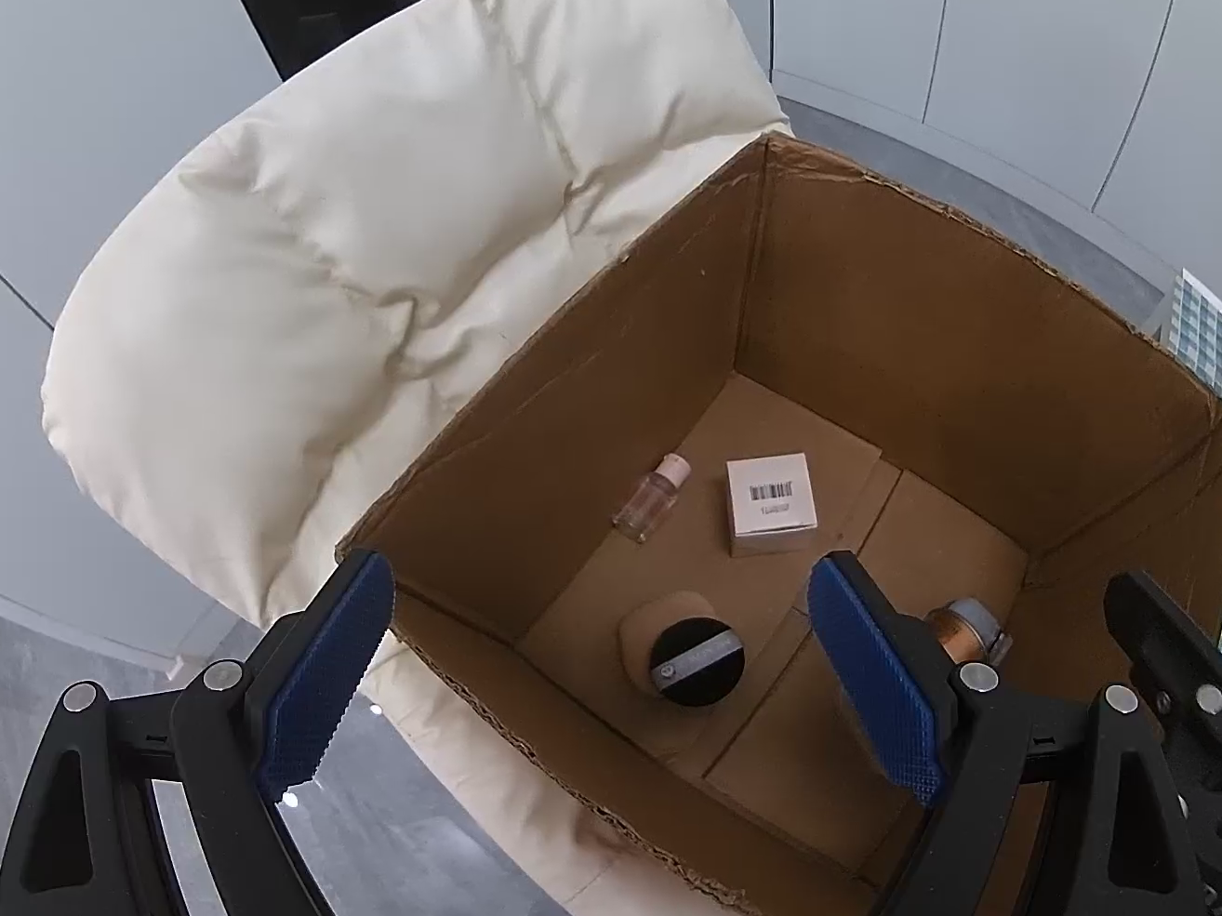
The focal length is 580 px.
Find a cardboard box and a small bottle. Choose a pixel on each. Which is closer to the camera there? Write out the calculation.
Cardboard box: pixel (998, 442), depth: about 29.2 cm
Small bottle: pixel (657, 493), depth: about 38.1 cm
Comparison: 29.2 < 38.1
Answer: cardboard box
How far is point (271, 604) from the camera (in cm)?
24.3
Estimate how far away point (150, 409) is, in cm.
20.0
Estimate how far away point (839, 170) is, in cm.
24.7
